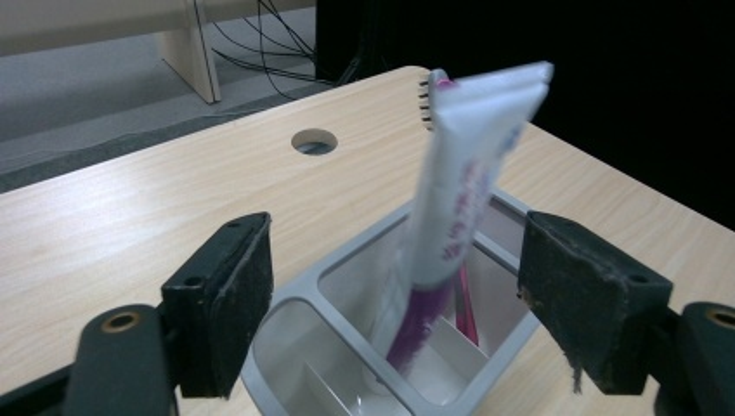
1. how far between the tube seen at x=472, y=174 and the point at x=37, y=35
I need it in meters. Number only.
1.523
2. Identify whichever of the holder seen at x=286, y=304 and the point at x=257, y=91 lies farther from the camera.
point at x=257, y=91
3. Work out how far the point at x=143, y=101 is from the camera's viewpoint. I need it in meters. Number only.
1.563
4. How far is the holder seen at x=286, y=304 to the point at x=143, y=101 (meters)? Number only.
1.755
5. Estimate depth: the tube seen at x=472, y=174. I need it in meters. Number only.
0.104
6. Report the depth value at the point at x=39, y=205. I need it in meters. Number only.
0.308
